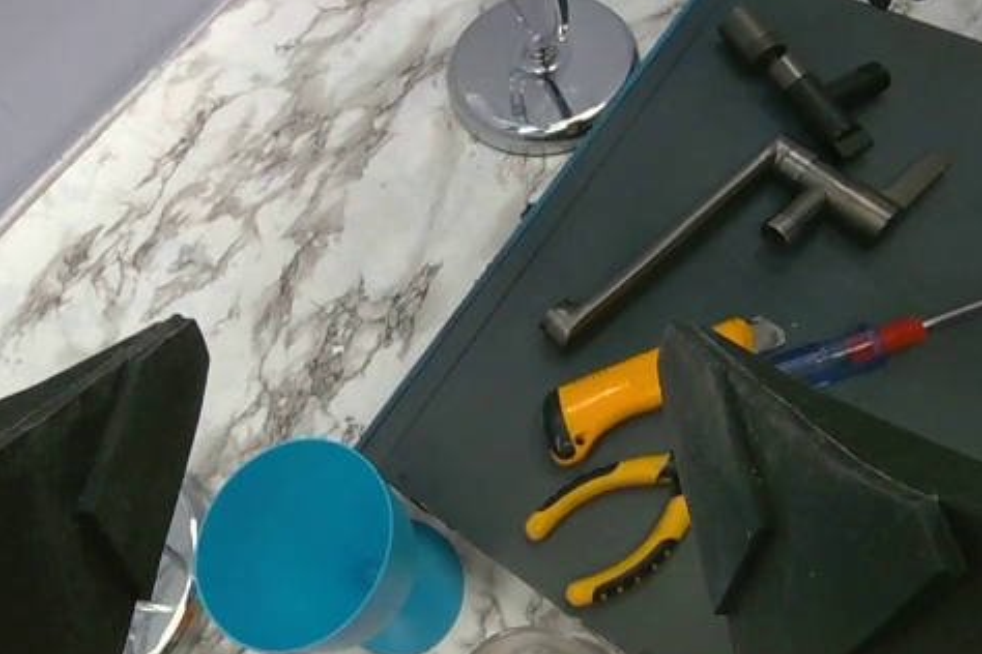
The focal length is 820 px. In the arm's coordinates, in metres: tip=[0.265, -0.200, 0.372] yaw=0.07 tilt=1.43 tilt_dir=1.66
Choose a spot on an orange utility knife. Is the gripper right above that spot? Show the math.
Orange utility knife: at (618, 394)
Where the gripper would land: (561, 594)
Offset right in the image ≈ 0.038 m
Offset up in the image ≈ 0.096 m
Image right, in the arm's axes = (cos(yaw), sin(yaw)) = (cos(0.07), sin(0.07)) = (0.998, 0.070)
Image up, in the arm's axes = (-sin(yaw), cos(yaw)) = (-0.070, 0.998)
Move = offset right × image right + offset up × image up = 0.038 × (0.998, 0.070) + 0.096 × (-0.070, 0.998) = (0.031, 0.098) m
Goal = tip + move = (0.265, -0.200) + (0.031, 0.098) = (0.296, -0.102) m
Length of the move = √(0.031² + 0.098²) = 0.103 m
Lined up (within 0.02 m)? 0.103 ≥ 0.02, so no
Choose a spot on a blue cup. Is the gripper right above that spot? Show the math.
Blue cup: at (315, 559)
Where the gripper would land: (561, 594)
Offset right in the image ≈ -0.116 m
Offset up in the image ≈ 0.013 m
Image right, in the arm's axes = (cos(yaw), sin(yaw)) = (cos(0.07), sin(0.07)) = (0.998, 0.070)
Image up, in the arm's axes = (-sin(yaw), cos(yaw)) = (-0.070, 0.998)
Move = offset right × image right + offset up × image up = -0.116 × (0.998, 0.070) + 0.013 × (-0.070, 0.998) = (-0.117, 0.005) m
Goal = tip + move = (0.265, -0.200) + (-0.117, 0.005) = (0.148, -0.195) m
Length of the move = √((-0.117)² + 0.005²) = 0.117 m
Lined up (within 0.02 m)? 0.117 ≥ 0.02, so no
